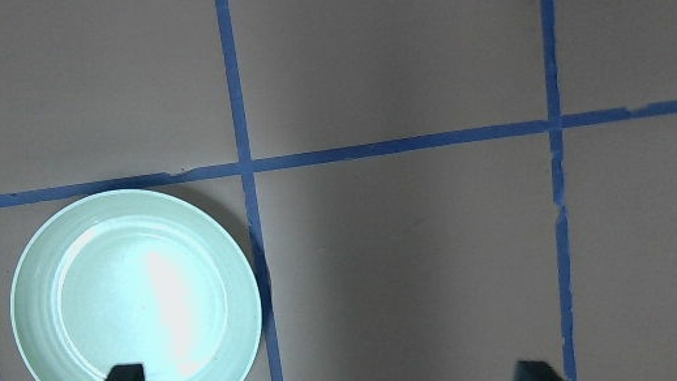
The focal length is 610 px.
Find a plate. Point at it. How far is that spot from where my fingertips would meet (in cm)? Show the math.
Where the fingertips would meet: at (328, 380), depth ≈ 15.9 cm
Plate: at (131, 277), depth ≈ 48.3 cm
Ahead = object depth − fingertip depth = 48.3 − 15.9 = 32.4 cm
Right of the fingertips ≈ -13.3 cm
Down from the fingertips ≈ -0.3 cm
Distance = √(ahead² + right² + down²) = √(32.4² + (-13.3)² + (-0.3)²) = 35.0 cm
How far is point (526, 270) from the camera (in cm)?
47.8
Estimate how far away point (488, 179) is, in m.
0.466
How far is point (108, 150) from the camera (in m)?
0.471
